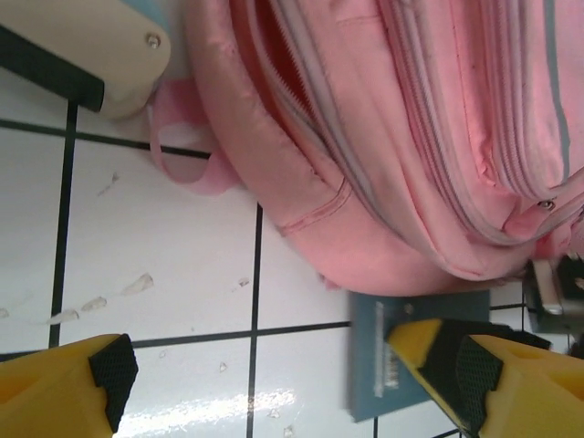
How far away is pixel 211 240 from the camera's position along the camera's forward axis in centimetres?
20.0

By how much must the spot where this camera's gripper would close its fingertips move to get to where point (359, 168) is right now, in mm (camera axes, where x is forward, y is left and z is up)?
(61, -28, 57)

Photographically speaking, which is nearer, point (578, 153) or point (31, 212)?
point (31, 212)

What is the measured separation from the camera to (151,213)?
184 millimetres

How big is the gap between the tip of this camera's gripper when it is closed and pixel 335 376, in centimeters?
16.4

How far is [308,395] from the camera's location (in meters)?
0.229

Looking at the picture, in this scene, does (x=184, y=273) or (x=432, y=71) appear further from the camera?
(x=184, y=273)

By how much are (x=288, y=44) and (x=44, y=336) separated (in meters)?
0.164

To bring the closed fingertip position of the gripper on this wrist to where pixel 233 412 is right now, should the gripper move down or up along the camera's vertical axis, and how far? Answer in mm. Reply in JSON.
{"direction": "down", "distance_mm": 74}

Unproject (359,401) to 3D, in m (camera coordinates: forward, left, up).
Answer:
(0.237, -0.046, -0.119)

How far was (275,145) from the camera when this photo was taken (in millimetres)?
155

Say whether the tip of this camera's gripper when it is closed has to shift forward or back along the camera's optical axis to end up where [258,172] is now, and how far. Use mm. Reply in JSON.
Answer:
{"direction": "forward", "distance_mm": 73}

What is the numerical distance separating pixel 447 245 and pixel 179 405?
159mm

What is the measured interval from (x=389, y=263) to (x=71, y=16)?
188 millimetres

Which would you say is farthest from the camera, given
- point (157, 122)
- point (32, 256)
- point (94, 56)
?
point (157, 122)

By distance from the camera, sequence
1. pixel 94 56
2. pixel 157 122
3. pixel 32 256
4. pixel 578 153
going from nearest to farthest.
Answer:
1. pixel 94 56
2. pixel 32 256
3. pixel 157 122
4. pixel 578 153

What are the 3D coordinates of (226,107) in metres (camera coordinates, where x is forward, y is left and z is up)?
(0.159, 0.028, 0.050)

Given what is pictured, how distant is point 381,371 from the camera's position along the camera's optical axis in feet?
0.813

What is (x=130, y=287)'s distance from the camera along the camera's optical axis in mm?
178

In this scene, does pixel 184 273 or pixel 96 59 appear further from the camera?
pixel 184 273

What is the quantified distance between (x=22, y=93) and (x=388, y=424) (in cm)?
30.0

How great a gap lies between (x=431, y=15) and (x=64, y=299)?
0.203 metres

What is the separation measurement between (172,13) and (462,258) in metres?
0.197

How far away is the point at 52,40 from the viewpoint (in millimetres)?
129

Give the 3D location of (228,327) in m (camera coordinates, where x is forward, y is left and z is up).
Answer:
(0.203, 0.035, -0.060)

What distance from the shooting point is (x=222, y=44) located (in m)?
0.151

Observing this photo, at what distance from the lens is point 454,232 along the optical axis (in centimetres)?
17.1
